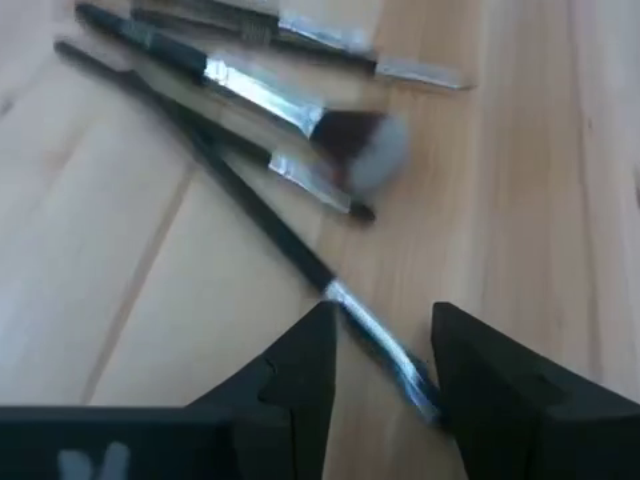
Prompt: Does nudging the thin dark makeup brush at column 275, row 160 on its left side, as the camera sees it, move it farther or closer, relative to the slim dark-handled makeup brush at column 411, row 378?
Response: closer

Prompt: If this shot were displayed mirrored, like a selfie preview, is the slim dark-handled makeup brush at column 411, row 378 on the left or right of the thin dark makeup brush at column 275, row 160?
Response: left

